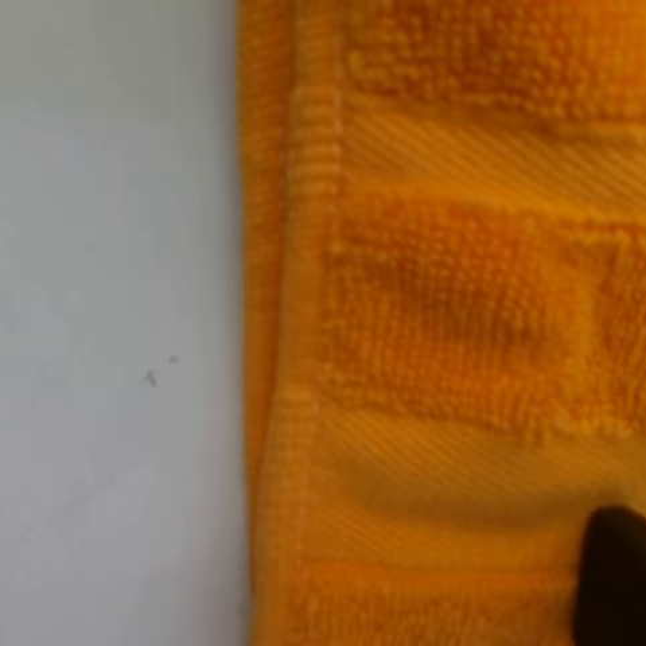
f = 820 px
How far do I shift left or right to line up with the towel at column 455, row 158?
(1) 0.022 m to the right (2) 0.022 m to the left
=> (1) 0.022 m to the right
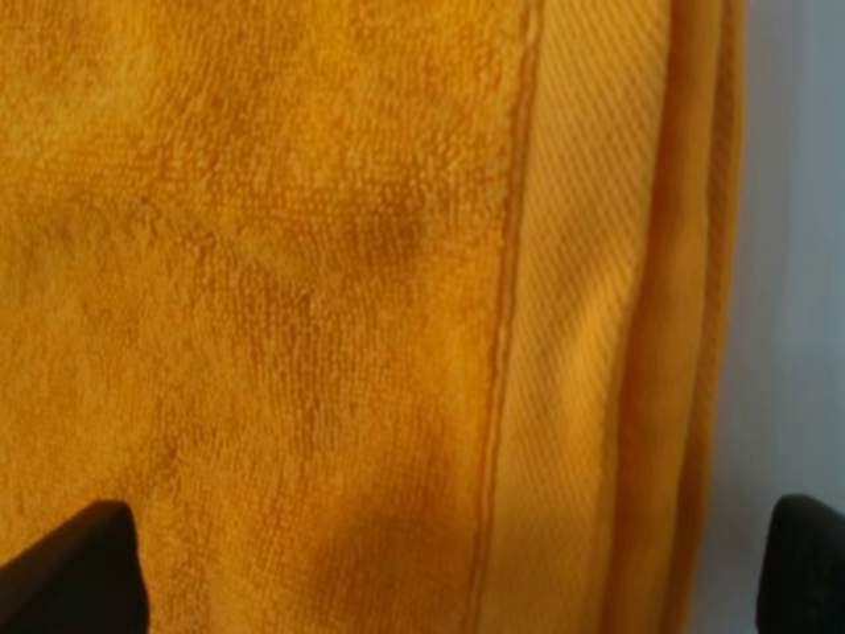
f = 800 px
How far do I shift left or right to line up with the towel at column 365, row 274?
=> 0.011 m to the left
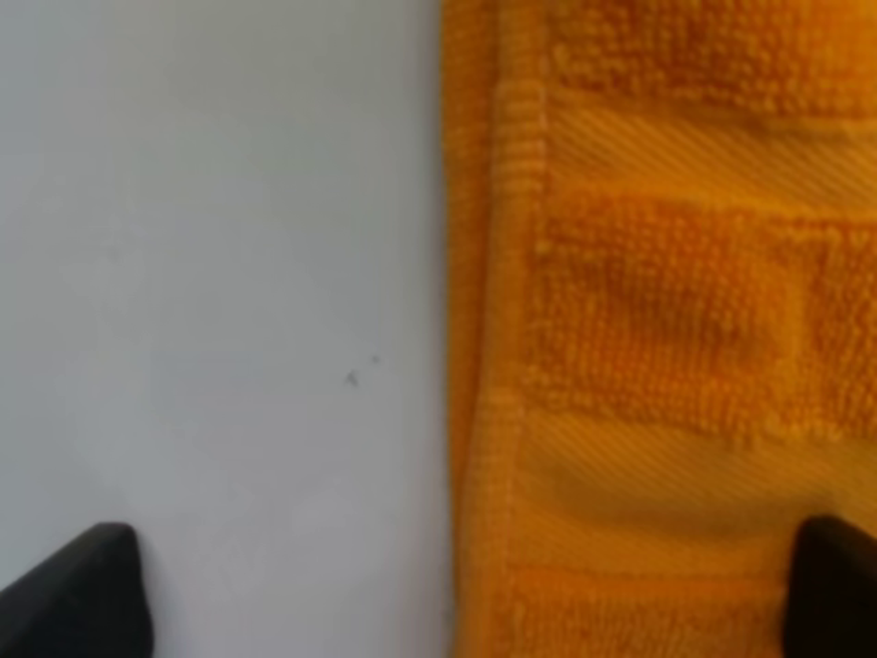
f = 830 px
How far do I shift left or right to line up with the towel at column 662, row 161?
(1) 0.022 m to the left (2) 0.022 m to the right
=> (2) 0.022 m to the right
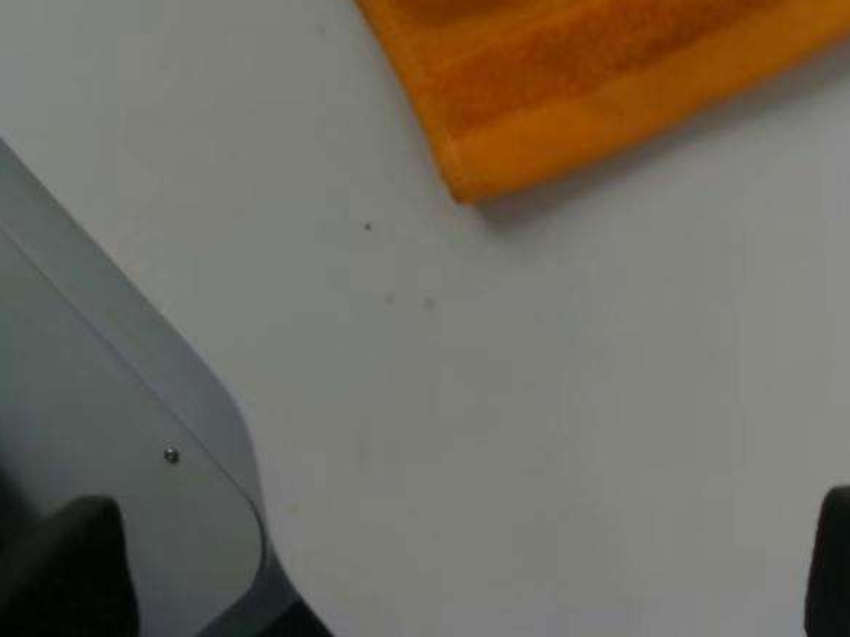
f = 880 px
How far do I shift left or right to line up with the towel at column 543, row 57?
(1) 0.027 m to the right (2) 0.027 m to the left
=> (1) 0.027 m to the right
